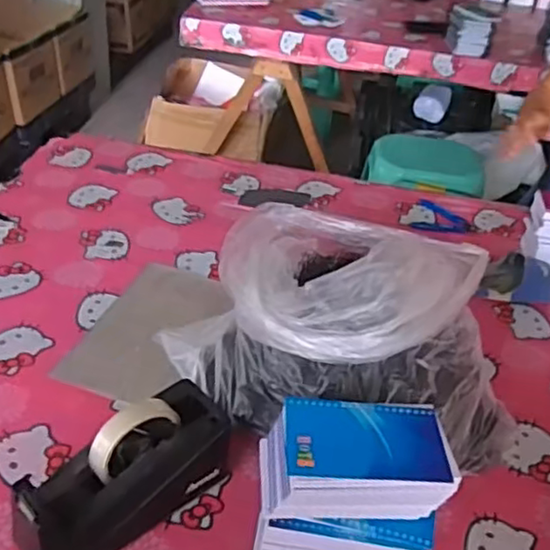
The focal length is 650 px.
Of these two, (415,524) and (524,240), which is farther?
(524,240)

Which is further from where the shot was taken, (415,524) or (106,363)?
(106,363)

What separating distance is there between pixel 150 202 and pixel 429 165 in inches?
43.69

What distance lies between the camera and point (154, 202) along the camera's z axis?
1.145m

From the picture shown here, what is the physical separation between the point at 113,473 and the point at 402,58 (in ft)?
5.884

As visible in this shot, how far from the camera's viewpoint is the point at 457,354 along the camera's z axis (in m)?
0.688

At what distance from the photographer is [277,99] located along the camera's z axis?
8.760ft

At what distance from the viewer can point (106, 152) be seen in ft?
4.241

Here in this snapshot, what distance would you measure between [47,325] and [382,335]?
46.5 centimetres

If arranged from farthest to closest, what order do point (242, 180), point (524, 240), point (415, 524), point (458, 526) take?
point (242, 180), point (524, 240), point (458, 526), point (415, 524)

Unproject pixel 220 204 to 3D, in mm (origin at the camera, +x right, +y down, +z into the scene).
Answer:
(-96, -123, 1147)

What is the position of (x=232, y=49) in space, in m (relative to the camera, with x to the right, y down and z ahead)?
(-0.140, -0.748, 2.175)

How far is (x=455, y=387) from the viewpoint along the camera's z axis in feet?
2.212

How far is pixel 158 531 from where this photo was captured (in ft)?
2.099

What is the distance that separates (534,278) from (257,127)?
1.707 m

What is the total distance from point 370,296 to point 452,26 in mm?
1734

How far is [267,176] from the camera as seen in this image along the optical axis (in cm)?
125.7

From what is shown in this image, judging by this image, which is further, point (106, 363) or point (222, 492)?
point (106, 363)

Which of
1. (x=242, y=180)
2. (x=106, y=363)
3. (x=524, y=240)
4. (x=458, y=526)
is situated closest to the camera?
(x=458, y=526)

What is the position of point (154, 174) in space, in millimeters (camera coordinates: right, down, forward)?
(-227, -189, 1230)

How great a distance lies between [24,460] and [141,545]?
0.546 ft

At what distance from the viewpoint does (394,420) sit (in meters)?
0.549

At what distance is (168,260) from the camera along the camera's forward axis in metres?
1.010
